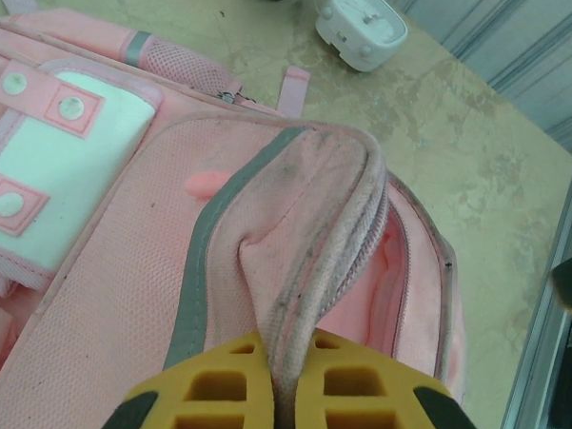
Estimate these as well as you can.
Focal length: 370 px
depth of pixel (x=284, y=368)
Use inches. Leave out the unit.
2.7

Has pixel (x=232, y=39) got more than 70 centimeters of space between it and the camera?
no

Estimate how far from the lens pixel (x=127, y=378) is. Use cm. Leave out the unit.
15.7

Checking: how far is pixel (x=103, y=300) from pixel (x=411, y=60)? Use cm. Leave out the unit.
45.8

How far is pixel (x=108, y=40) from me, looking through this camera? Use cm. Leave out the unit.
23.4

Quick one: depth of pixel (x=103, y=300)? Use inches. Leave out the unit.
6.7

